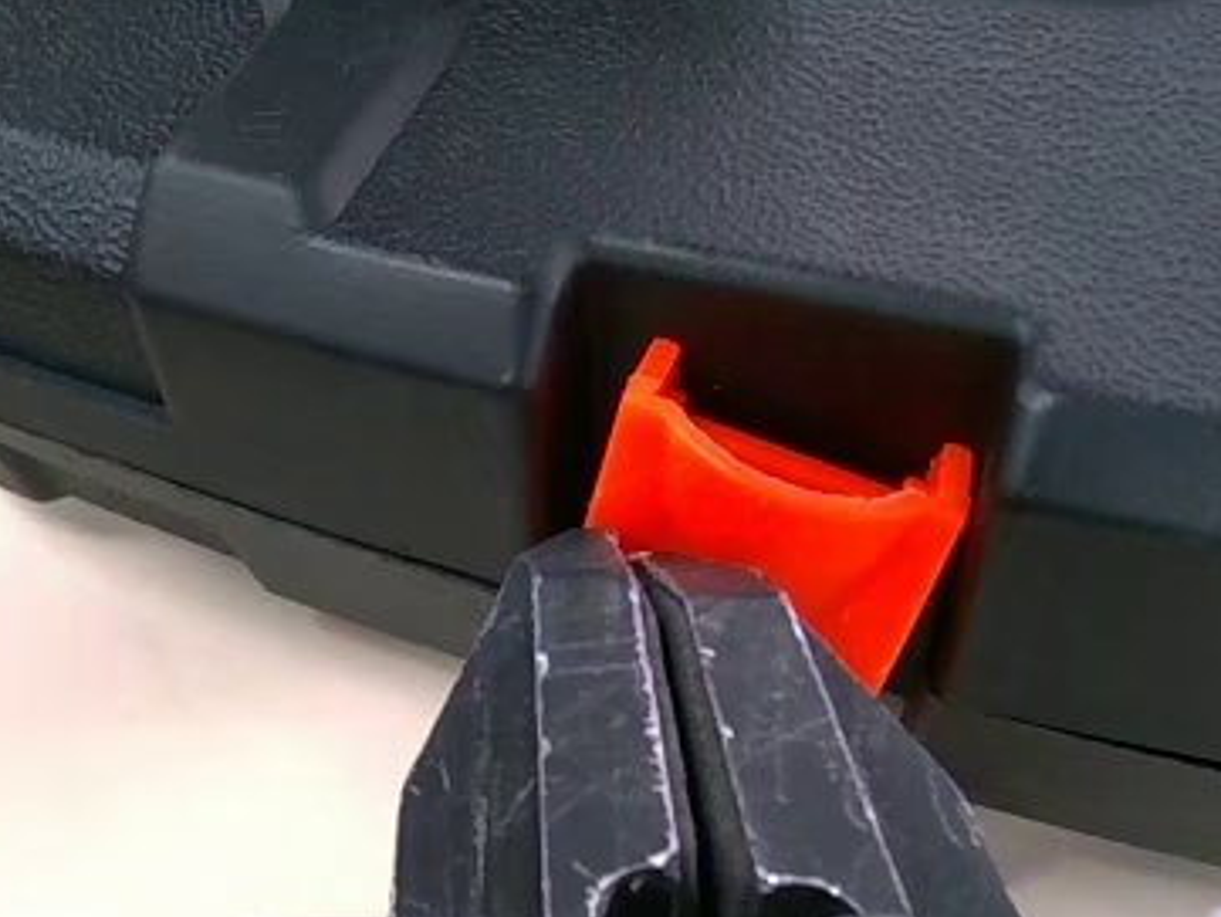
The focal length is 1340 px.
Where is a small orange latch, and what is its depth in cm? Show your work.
Position in the image: (776, 502)
Edge pixels: (611, 433), (942, 580)
Size in pixels = √((942 - 611)² + (580 - 433)²) = 362 px
True size ≈ 2.7 cm
Distance from the camera = focal length · true size / size in pixels = 1340 · 2.7 / 362 = 10.0 cm
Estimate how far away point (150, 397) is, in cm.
12.8
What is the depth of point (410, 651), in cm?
15.7
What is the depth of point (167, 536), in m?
0.17
